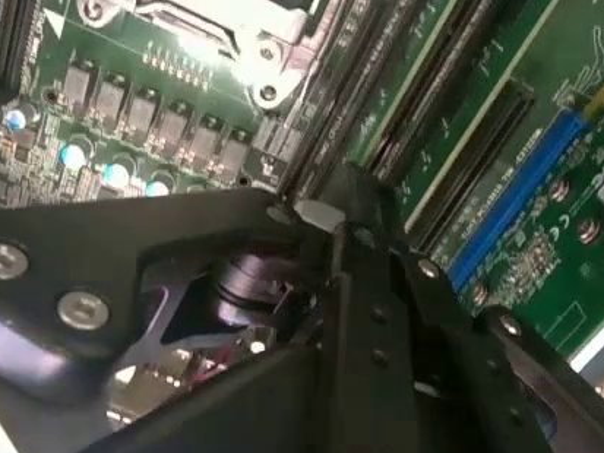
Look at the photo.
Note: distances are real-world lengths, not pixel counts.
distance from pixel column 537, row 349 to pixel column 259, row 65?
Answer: 4.3 in
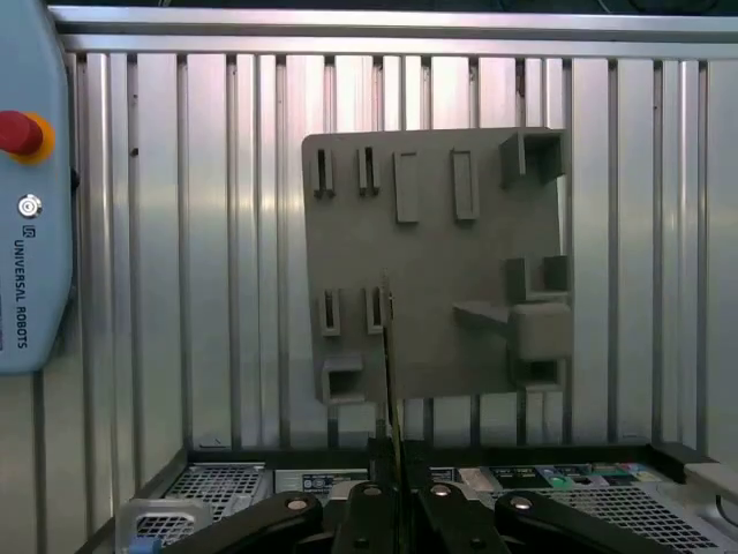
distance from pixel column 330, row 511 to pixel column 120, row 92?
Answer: 15.1 in
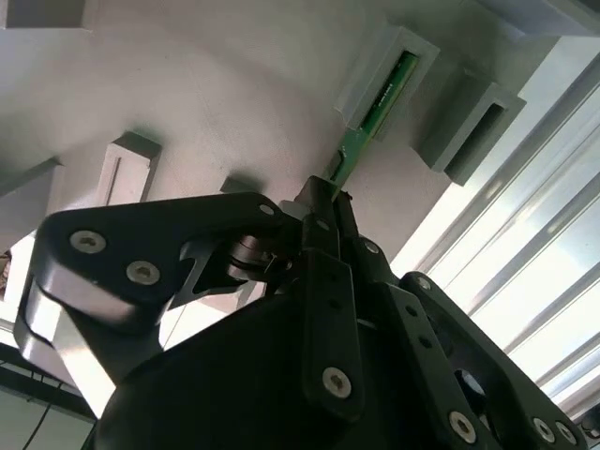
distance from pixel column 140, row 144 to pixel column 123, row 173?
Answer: 0.6 in
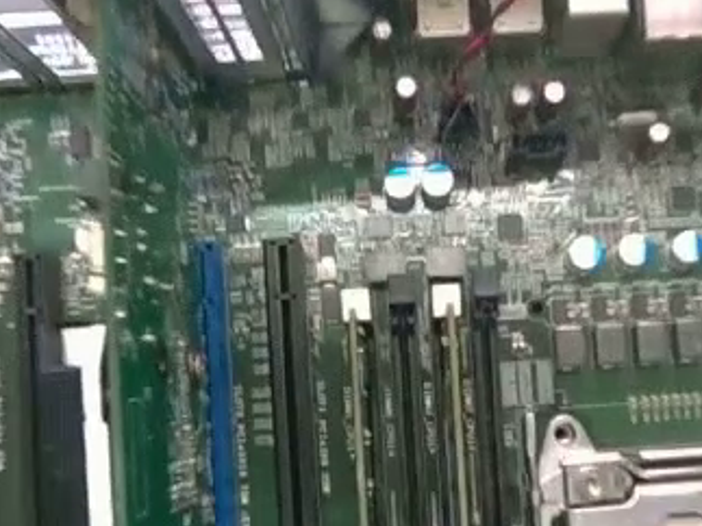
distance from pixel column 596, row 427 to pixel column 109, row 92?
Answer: 5.4 in
